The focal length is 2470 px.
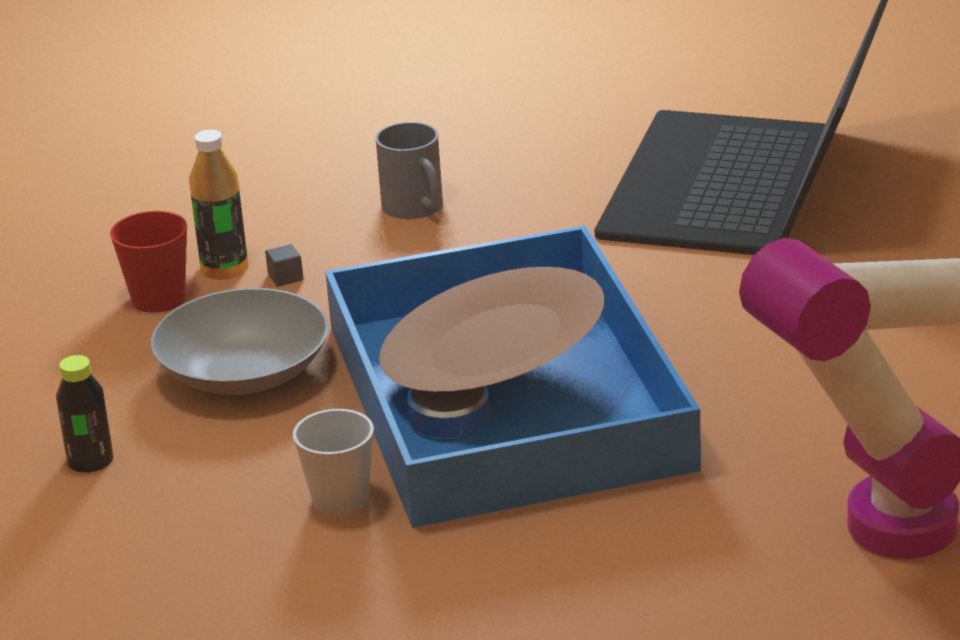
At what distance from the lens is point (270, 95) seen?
3297 millimetres

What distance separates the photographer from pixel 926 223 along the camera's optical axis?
9.518 feet

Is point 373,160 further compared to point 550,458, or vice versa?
point 373,160

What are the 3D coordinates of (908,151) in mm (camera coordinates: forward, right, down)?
(3059, 530, -208)

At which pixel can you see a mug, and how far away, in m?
(409,170), 2.946 m

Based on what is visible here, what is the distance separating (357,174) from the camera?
10.131 ft

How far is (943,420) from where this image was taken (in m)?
2.55

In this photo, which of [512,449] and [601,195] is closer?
[512,449]

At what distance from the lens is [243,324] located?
2.76 meters

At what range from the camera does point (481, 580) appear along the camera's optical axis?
7.734 ft

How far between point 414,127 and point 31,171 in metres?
0.52

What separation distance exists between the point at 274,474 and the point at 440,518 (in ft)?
0.65

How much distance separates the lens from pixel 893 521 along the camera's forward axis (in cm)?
234.3

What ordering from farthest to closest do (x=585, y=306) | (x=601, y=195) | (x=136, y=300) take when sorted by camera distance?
1. (x=601, y=195)
2. (x=136, y=300)
3. (x=585, y=306)

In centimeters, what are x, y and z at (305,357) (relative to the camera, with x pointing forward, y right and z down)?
(262.9, -18.6, 4.0)

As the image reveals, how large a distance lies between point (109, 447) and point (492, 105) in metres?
0.89

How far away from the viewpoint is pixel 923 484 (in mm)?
2311

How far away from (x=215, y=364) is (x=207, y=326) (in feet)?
0.18

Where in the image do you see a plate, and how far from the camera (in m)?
(491, 329), 2.650 m
